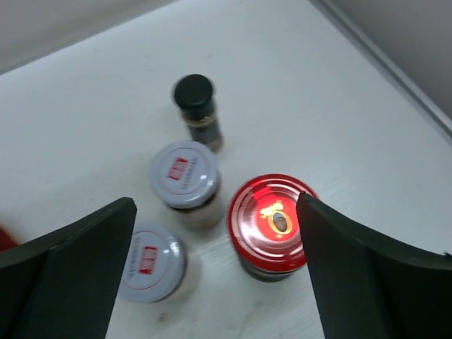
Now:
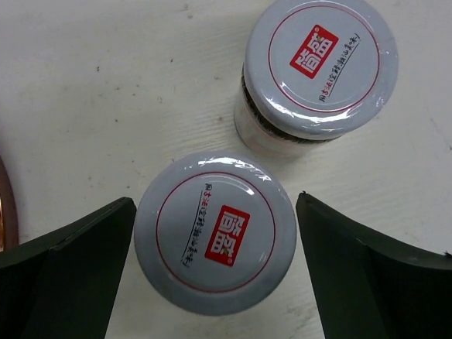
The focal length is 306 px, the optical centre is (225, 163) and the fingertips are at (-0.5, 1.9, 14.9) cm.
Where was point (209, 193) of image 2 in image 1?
[139, 242]
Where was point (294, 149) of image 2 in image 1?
[189, 218]
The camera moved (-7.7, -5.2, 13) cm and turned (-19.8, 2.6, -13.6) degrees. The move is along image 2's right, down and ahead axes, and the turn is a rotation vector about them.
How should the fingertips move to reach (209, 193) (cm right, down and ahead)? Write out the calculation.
In image 1: (139, 242)
Lens distortion: small
With the camera's turn undone = (139, 242) rotated by (19.8, -2.6, 13.6) degrees = (122, 112)
Disparity in x = 122 - 209 = -87 px
Pixels from centre = 122 - 225 = -103 px
Depth = (focal length * move right - pixels from centre * move ahead) / disparity = (306 * (-7.7) - (-103) * 13) / (-87) = (-2356.2 - (-1339)) / (-87) = -1017.2 / (-87) = 11.7 cm
Right of the camera = (x - centre x) * depth / focal length = (209 - 225) * 11.7 / 306 = -0.6 cm
Down from the camera = (y - centre y) * depth / focal length = (193 - 163) * 11.7 / 306 = 1.1 cm
Offset = (right, down, depth) - fingertips = (-0.6, 1.1, 11.7) - (-0.5, 1.9, 14.9) = (-0.1, -0.8, -3.2) cm
Would closing now pinch that exact spot? no
